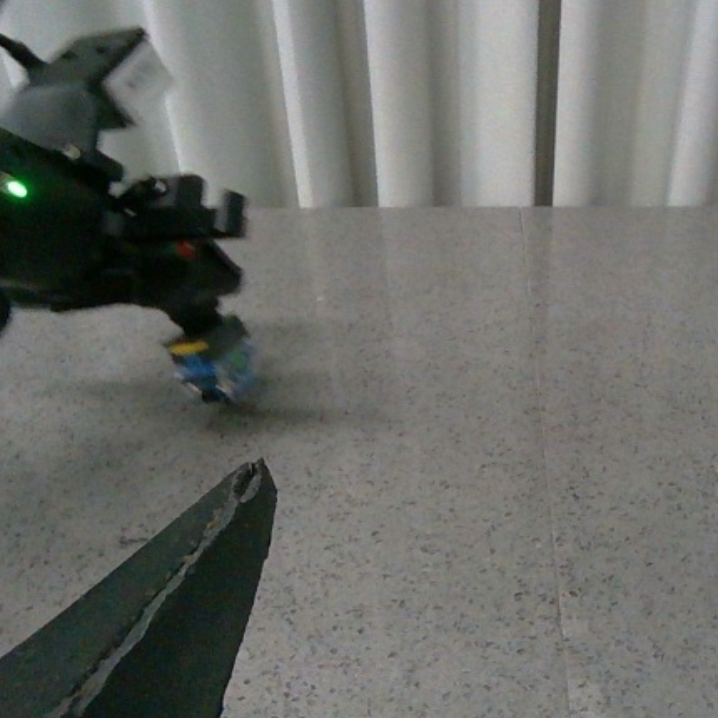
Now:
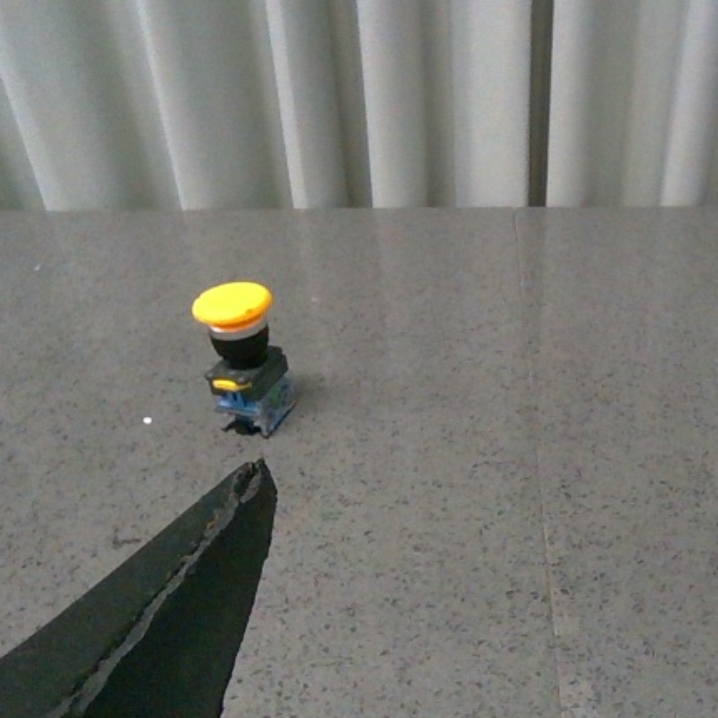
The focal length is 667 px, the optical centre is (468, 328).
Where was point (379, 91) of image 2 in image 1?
[386, 89]
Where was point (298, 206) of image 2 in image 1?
[303, 205]
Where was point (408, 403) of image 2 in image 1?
[415, 403]
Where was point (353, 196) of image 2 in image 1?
[359, 195]
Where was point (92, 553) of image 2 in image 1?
[99, 552]
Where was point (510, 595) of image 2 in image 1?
[518, 597]
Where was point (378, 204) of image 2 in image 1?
[384, 203]
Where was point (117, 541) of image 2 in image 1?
[124, 541]
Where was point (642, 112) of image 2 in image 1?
[649, 112]
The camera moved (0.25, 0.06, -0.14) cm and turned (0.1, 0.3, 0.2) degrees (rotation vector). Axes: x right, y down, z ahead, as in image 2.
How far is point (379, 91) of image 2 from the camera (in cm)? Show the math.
Match in image 1: (386, 89)
Lens distortion: small
Corrected for the turn = (386, 89) rotated by (-0.1, -0.3, -0.2) degrees = (382, 90)
Shift in x = 382 − 379 = 3 px, too small to triangulate
Depth ≈ 62.9 cm
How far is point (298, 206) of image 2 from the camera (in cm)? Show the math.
Match in image 1: (303, 205)
Lens distortion: small
Corrected for the turn = (303, 205) rotated by (-0.1, -0.3, -0.2) degrees = (299, 207)
Shift in x = 299 − 298 = 1 px, too small to triangulate
Depth ≈ 68.6 cm
